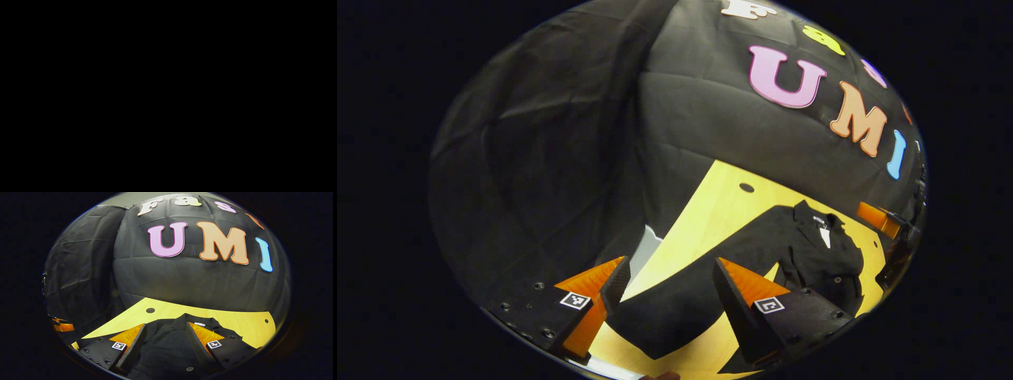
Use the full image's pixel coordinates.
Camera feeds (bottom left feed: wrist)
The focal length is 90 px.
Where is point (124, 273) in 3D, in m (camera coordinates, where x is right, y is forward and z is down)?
(-0.377, 0.712, -0.213)

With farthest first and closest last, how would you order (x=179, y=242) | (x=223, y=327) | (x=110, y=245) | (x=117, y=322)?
1. (x=110, y=245)
2. (x=179, y=242)
3. (x=117, y=322)
4. (x=223, y=327)

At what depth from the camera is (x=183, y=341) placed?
0.268 metres

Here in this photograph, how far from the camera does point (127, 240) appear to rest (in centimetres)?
55.5

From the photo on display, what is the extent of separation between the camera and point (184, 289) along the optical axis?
56.7 centimetres

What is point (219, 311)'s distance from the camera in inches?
17.85

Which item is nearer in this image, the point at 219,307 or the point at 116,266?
the point at 219,307

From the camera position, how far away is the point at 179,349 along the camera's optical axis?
0.760 feet

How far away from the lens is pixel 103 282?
66.3cm

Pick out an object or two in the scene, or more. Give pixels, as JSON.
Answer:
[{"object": "small white label", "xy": [199, 324]}]

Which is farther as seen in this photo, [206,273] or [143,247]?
[143,247]

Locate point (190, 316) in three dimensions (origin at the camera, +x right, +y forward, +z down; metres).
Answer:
(0.133, 0.414, 0.129)

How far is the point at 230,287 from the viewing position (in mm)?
428

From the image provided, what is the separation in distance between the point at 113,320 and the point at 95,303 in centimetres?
43.8

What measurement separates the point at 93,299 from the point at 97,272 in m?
0.282

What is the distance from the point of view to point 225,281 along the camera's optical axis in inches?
16.98

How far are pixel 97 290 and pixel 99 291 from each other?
32mm

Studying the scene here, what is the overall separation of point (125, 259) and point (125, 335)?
2.428ft
